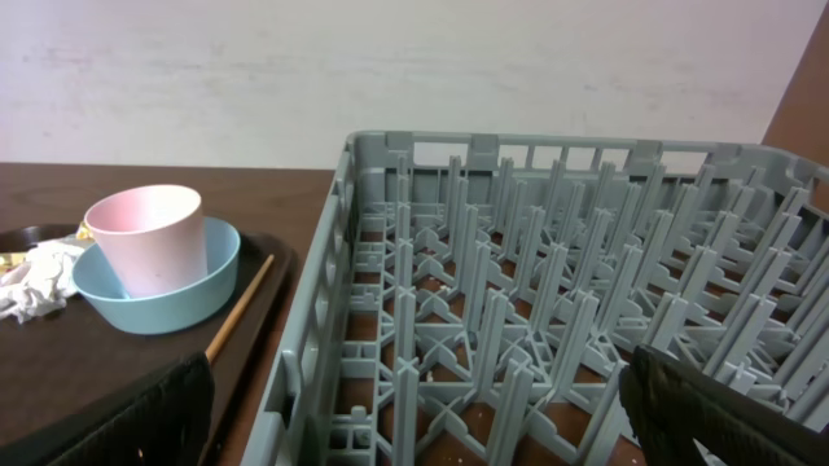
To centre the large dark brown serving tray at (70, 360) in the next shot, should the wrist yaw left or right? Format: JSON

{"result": "left"}

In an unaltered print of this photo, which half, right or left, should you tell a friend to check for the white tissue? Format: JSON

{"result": "left"}

